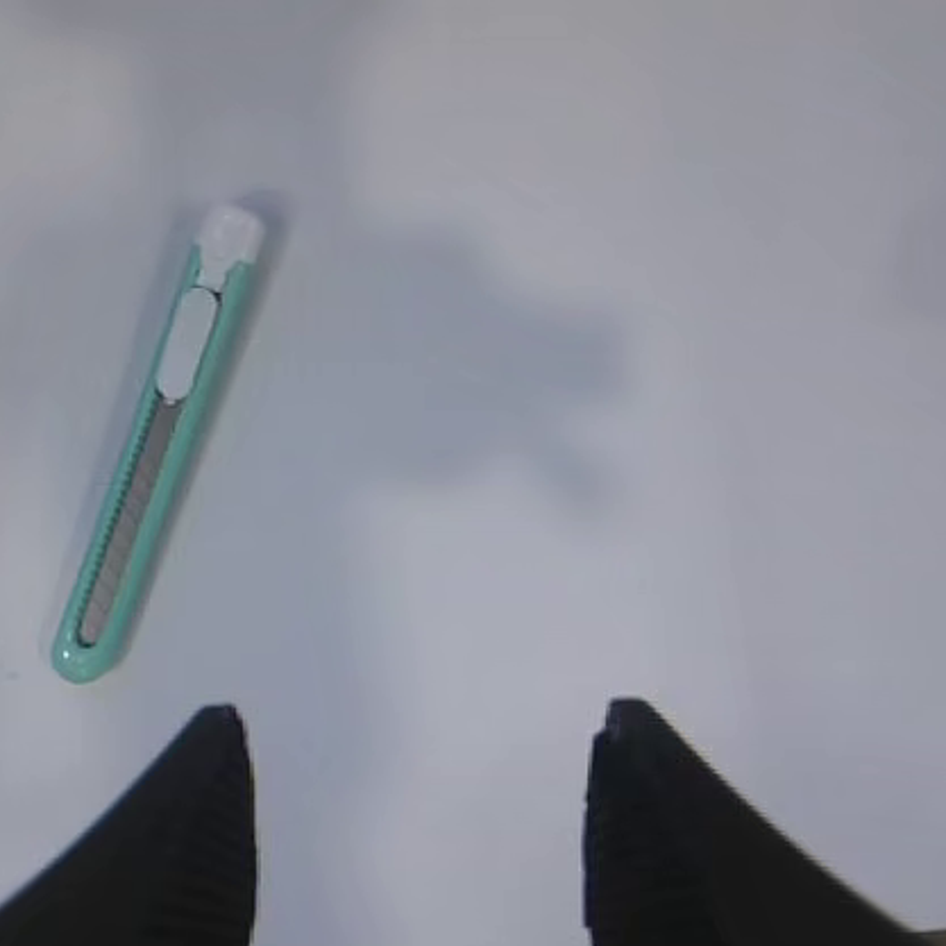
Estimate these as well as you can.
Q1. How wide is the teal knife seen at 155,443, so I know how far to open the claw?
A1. Looks like 1.6 centimeters.

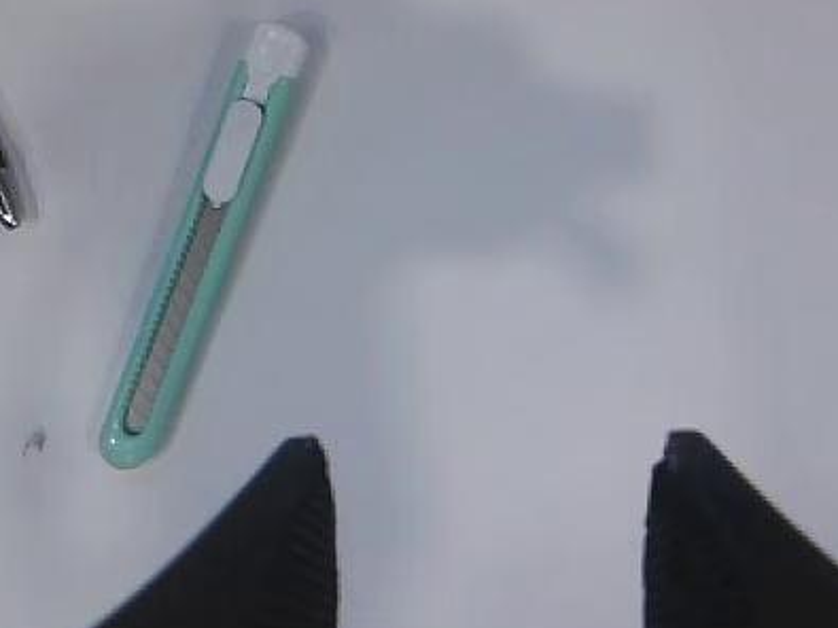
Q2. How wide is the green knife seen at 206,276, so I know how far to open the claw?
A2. Looks like 1.8 centimeters.

